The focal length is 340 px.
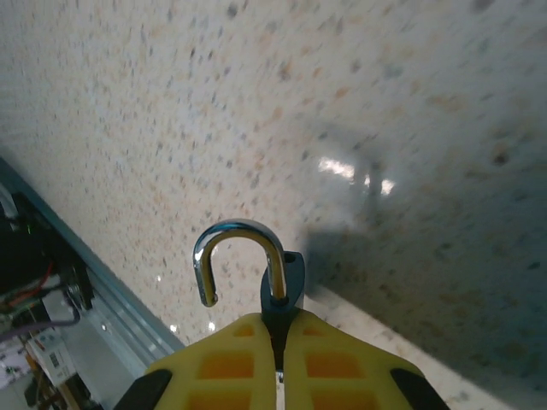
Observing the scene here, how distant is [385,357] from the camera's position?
0.067m

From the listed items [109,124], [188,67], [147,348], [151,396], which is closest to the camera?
[151,396]

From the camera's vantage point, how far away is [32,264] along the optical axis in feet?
1.161

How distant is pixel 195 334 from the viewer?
196mm

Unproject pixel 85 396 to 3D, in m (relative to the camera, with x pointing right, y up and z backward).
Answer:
(-0.944, -0.938, -1.647)

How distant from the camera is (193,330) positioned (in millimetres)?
196

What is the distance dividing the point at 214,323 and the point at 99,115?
0.414 feet

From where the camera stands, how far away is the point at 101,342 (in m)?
0.416

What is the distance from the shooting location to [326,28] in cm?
7.5

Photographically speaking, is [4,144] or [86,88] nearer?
[86,88]

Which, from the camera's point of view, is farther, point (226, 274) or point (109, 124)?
point (109, 124)

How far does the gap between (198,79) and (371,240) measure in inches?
3.02

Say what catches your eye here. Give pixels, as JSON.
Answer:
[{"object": "padlock", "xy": [288, 275]}]

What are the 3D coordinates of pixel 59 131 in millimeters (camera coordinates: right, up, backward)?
(-153, 55, -235)

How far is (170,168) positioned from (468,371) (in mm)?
128

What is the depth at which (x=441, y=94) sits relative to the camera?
0.065 m

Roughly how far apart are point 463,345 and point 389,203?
0.128ft

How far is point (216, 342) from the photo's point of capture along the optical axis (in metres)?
0.074
